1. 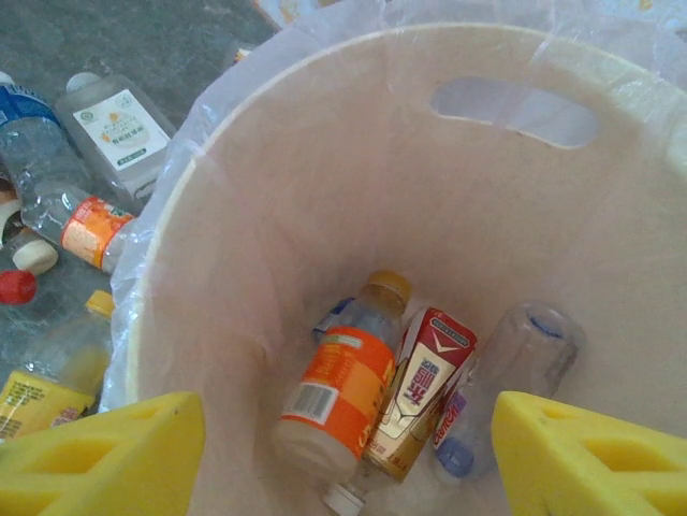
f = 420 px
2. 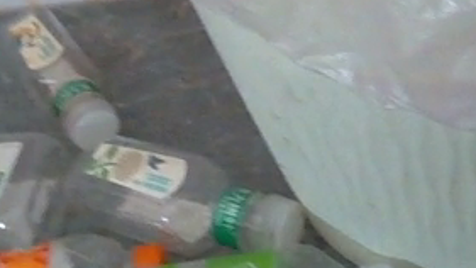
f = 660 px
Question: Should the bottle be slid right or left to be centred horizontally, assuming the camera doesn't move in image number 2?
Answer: right

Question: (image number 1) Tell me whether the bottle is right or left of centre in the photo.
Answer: left

